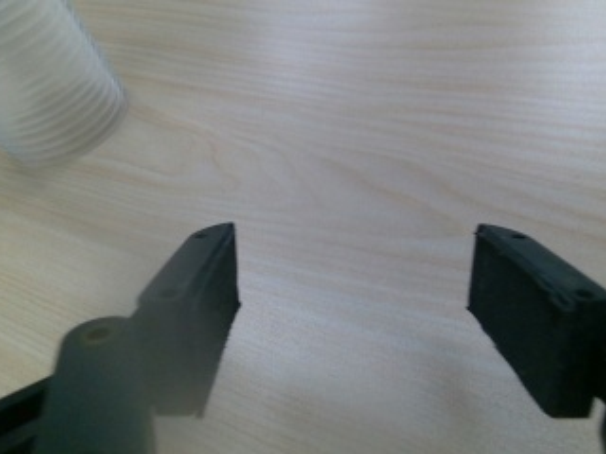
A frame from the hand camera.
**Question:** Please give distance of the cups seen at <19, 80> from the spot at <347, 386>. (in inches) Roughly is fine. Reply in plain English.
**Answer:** About 7 inches, straight-line.

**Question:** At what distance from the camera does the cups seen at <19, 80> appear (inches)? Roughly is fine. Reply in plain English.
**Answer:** It's roughly 7 inches from the lens.

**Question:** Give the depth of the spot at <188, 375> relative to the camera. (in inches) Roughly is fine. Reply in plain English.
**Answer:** It's roughly 3 inches from the lens.

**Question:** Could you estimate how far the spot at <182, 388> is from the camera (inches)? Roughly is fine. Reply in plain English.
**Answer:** I'd estimate 3 inches.

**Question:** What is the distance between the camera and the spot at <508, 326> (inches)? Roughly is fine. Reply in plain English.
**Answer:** Its depth is about 3 inches.

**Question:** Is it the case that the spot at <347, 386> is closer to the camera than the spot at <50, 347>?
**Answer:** Yes

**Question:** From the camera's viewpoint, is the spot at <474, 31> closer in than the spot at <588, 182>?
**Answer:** No

